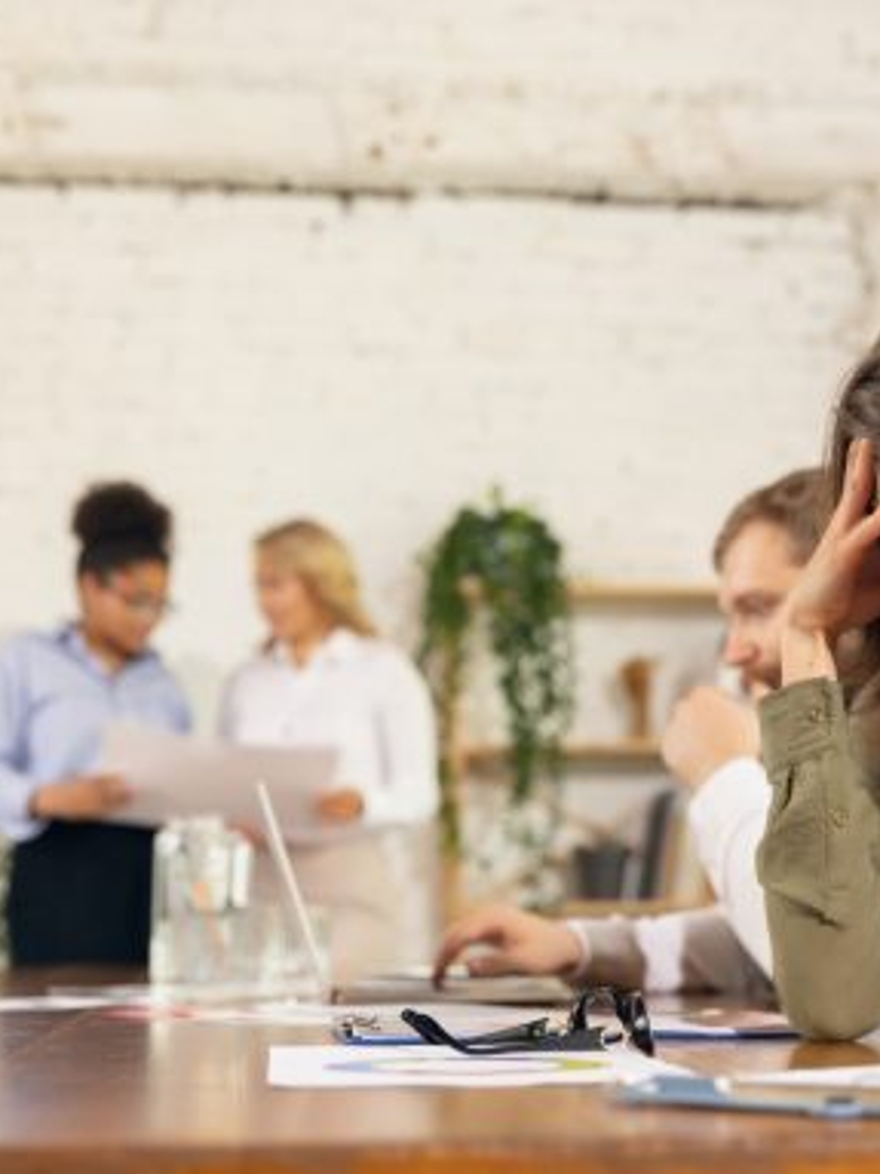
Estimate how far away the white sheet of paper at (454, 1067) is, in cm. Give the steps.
Edge pixels: (266, 1067), (681, 1067)
Real span ≈ 25.9 cm
Span in pixels = 681 - 266 = 415 px
Focal length ≈ 2220 px
Distance = focal length * real span / span in pixels = 2220 * 25.9 / 415 = 138.5 cm
